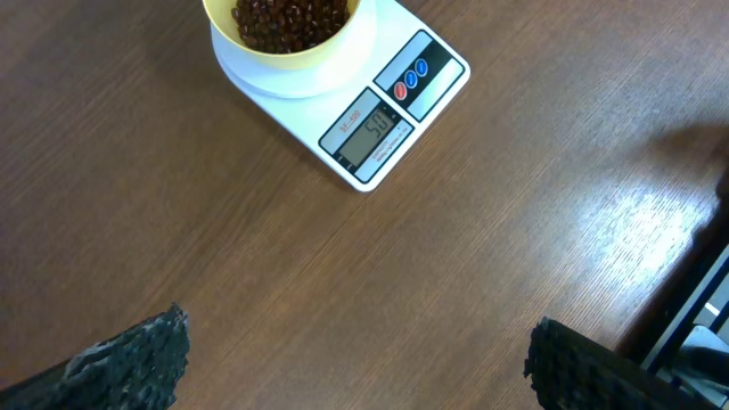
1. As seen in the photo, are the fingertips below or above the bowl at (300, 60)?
Below
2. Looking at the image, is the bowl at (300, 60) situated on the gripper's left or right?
Left
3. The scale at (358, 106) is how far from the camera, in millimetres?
319 mm
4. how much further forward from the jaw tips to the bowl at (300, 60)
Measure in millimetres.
223 mm
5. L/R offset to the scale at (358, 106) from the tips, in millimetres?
5 mm left
